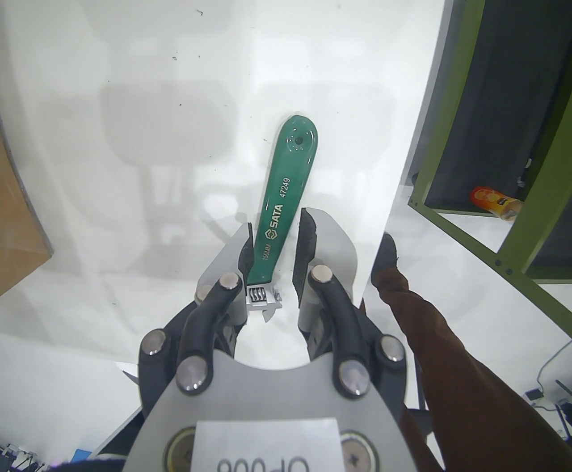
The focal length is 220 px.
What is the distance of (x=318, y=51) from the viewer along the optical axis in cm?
9.5

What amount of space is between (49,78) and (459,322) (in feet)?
5.23

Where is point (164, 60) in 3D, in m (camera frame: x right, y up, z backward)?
(-0.054, 0.081, -0.099)

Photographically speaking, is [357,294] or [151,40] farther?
[357,294]

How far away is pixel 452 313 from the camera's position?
104.6 centimetres

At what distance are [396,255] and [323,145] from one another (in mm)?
879

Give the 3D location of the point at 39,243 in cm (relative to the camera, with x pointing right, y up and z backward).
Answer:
(-17.8, -1.2, -15.0)

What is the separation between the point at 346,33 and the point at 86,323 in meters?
0.31

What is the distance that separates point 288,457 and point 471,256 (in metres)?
1.19

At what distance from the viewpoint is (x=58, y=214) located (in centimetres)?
14.4

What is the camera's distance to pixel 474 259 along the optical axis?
88.6 cm

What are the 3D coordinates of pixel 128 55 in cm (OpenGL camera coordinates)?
(-7.3, 8.4, -9.9)

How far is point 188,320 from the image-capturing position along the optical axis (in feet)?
0.24

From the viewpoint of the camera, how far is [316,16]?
0.291 ft

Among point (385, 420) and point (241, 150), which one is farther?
point (241, 150)

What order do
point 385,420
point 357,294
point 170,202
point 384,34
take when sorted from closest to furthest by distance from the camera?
point 385,420 < point 384,34 < point 170,202 < point 357,294

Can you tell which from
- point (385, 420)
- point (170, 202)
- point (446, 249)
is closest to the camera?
point (385, 420)

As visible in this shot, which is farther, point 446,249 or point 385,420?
point 446,249

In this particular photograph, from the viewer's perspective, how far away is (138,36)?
95mm

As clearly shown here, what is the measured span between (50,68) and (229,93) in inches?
3.87

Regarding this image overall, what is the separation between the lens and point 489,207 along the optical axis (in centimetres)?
58.6

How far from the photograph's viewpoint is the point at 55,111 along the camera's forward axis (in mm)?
112

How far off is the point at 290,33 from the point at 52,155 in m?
0.15
